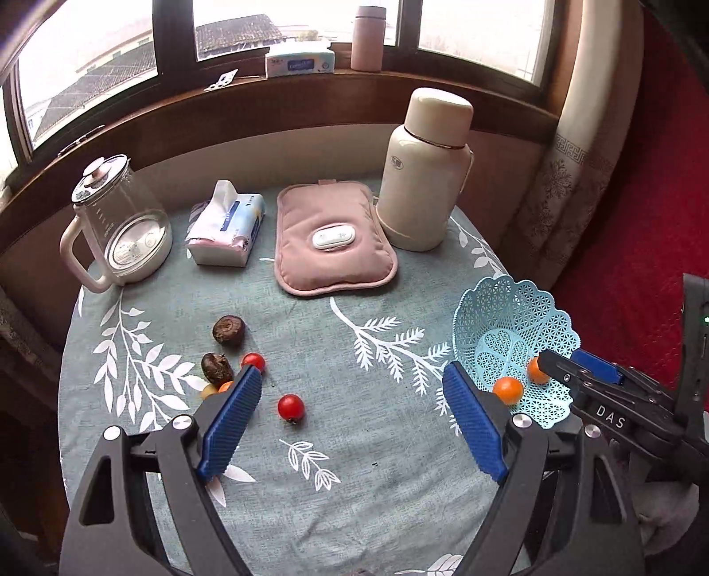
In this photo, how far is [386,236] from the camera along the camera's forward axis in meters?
0.439

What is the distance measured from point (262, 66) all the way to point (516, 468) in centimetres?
62.1

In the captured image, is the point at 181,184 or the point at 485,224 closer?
the point at 181,184

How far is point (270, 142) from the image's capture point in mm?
461

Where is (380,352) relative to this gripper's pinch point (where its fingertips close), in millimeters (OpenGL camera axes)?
(35, -38, -197)

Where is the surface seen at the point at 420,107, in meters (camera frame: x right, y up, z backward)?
(0.086, 0.231, -0.276)

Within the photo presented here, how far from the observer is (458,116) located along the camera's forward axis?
27.2 cm

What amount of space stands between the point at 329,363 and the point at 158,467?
26.5cm

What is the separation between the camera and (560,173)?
1.992 feet

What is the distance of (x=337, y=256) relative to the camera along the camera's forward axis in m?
0.373

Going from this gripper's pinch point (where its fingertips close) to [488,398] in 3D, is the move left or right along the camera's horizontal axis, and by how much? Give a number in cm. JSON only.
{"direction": "right", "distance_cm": 5.0}

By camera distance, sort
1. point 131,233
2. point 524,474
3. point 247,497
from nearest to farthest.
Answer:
point 524,474, point 247,497, point 131,233

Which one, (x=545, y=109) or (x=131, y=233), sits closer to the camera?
(x=131, y=233)

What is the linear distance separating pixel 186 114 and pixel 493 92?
0.734 meters

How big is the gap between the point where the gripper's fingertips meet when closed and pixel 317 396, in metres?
0.187

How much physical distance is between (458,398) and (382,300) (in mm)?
274

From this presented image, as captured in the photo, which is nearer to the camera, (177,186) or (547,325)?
(547,325)

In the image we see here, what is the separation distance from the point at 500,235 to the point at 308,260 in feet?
2.885

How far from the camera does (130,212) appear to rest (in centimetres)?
31.4

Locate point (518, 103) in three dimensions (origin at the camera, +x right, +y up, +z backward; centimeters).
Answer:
(45.3, 51.5, -50.3)

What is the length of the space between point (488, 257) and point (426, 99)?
286mm

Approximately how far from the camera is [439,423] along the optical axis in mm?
280

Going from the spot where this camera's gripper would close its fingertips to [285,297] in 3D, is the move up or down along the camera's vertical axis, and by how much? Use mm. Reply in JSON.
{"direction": "up", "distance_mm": 29}

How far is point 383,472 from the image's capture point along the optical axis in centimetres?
24.6

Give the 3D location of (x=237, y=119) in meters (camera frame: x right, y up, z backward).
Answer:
(-0.215, 0.325, -0.405)

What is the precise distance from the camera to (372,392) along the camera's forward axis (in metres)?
0.299

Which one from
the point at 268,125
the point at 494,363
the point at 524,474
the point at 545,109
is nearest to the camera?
the point at 524,474
